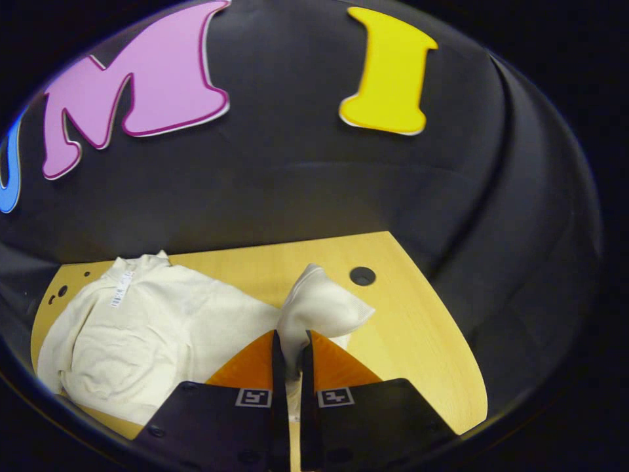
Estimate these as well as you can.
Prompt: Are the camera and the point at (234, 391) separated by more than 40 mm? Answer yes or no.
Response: Yes.

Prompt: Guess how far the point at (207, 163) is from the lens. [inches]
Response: About 10.1 in.

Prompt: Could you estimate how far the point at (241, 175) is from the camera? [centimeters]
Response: About 29.3 cm.

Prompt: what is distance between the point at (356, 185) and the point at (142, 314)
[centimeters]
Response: About 49.2 cm.

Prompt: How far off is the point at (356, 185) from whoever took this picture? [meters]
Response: About 0.365 m.

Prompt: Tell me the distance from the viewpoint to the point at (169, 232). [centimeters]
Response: About 34.8 cm.

